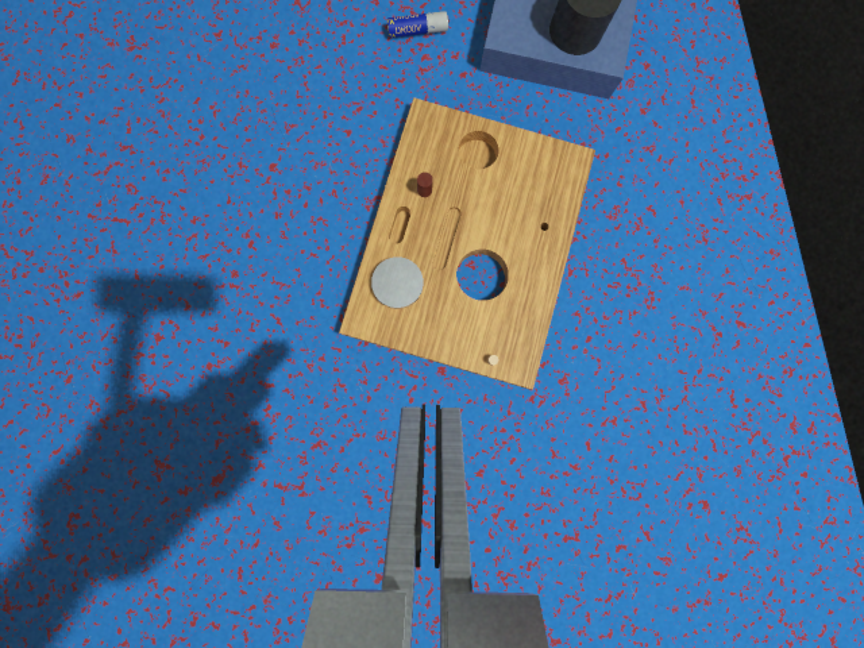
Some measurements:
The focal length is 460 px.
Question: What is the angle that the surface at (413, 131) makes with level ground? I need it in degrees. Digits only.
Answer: 0

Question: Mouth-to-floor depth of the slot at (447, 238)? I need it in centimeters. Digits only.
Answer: 0.3

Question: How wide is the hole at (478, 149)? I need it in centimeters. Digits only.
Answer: 3.2

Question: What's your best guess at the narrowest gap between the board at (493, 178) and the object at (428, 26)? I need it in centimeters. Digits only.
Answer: 6.3

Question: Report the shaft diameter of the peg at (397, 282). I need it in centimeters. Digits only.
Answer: 3.9

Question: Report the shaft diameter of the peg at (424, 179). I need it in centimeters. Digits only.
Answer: 1.2

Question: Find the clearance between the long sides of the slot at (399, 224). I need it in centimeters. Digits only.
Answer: 1.2

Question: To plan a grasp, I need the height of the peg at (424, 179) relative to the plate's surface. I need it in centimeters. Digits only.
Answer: 2.0

